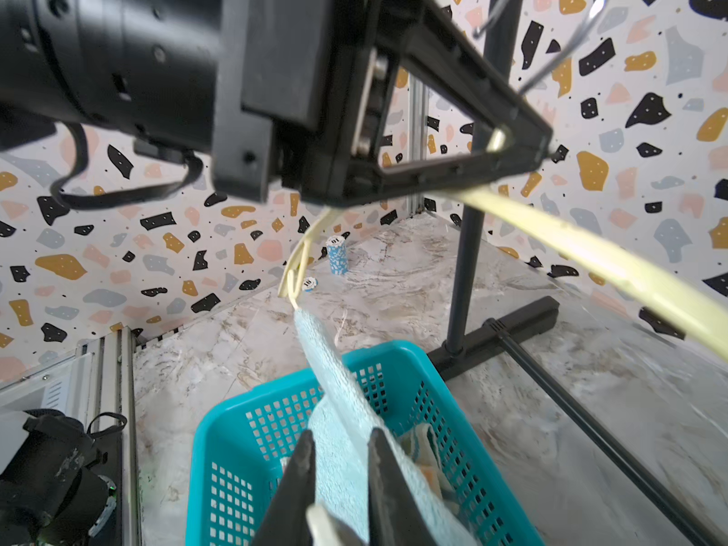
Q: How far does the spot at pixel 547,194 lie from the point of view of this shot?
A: ~56.9 centimeters
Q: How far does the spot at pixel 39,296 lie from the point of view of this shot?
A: ~46.9 centimeters
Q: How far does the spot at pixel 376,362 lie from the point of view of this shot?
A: ~36.9 centimeters
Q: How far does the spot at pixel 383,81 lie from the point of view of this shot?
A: ~9.4 centimeters
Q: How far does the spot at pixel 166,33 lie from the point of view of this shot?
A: ~7.6 centimeters
